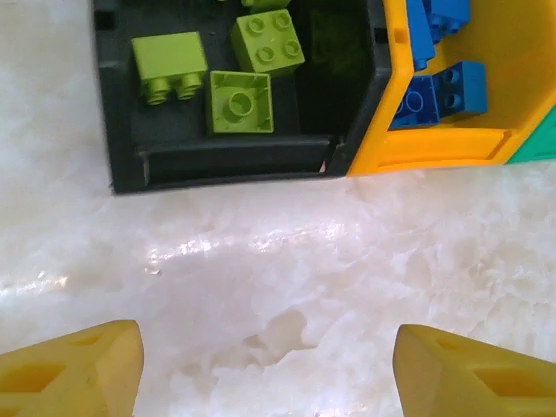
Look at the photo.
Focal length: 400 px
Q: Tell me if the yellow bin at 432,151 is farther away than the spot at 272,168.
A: yes
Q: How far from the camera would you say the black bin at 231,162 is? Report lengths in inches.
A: 7.3 in
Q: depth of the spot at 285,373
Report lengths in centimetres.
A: 23.1 cm
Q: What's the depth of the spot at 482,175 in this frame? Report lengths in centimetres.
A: 29.5 cm
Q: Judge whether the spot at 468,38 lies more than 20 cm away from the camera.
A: yes
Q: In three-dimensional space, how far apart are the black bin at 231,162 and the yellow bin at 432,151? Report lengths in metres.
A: 0.120 m
